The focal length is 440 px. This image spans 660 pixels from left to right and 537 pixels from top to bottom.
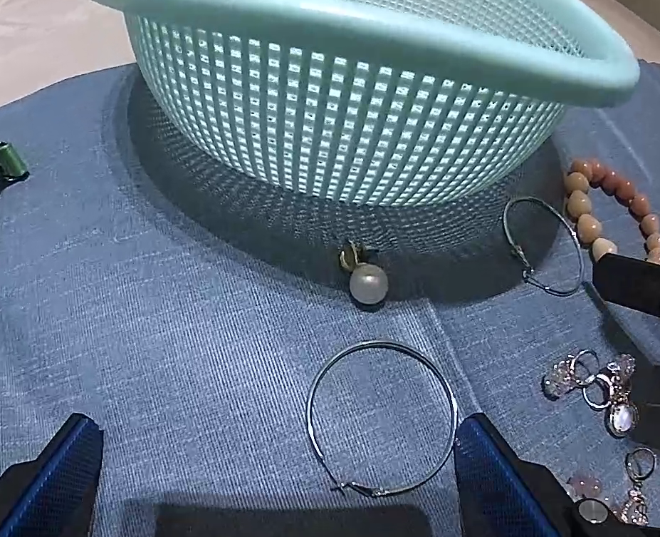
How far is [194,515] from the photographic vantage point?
8.7 cm

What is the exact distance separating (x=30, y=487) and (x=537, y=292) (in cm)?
15.4

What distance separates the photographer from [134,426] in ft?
0.314

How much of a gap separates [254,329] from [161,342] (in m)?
0.026

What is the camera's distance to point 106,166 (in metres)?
0.140

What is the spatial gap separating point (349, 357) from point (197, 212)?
0.066m

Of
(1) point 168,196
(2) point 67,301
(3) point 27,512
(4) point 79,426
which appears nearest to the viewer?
(3) point 27,512

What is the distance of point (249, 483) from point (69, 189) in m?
0.115

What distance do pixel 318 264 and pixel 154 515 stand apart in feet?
0.272

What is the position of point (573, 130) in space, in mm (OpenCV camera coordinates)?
(135, -76, 204)

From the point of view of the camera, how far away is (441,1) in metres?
0.194

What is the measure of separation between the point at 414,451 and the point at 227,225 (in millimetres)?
85

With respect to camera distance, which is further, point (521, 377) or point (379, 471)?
point (521, 377)

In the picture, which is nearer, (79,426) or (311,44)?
(311,44)

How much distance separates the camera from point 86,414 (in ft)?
0.311

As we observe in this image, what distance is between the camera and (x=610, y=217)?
17.1 centimetres

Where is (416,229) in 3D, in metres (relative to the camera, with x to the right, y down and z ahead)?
(0.029, -0.013, 0.142)

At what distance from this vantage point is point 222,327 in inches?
4.51

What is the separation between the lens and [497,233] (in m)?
0.149

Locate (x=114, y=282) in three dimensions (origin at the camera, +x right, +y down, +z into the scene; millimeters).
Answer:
(-63, 3, 117)

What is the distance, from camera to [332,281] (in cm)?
12.7

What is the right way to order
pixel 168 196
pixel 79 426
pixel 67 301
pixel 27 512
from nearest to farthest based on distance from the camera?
pixel 27 512, pixel 79 426, pixel 67 301, pixel 168 196

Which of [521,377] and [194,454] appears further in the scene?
[521,377]
